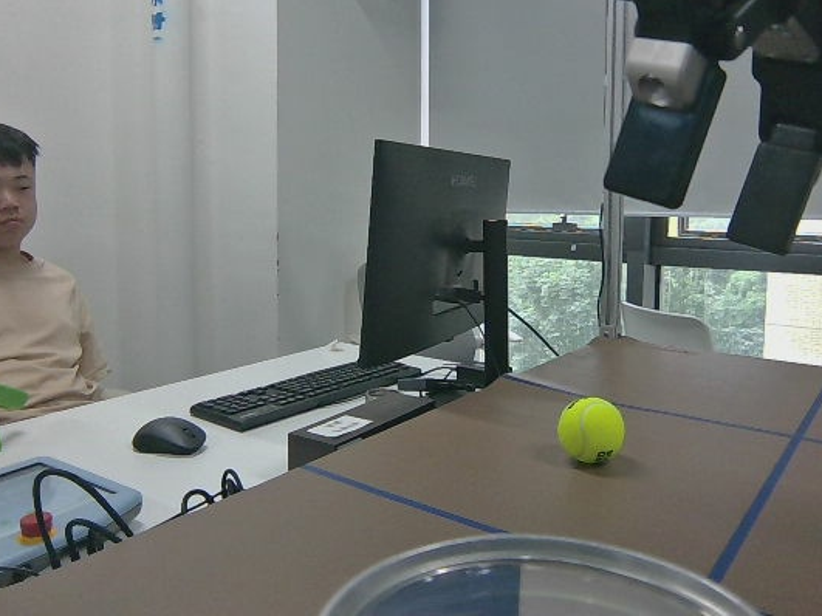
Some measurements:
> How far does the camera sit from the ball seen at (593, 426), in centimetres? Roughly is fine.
73
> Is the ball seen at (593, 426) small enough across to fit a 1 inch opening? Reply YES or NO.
NO
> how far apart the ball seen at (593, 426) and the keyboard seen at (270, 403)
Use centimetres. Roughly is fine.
66
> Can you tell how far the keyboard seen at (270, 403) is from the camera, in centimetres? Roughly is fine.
121
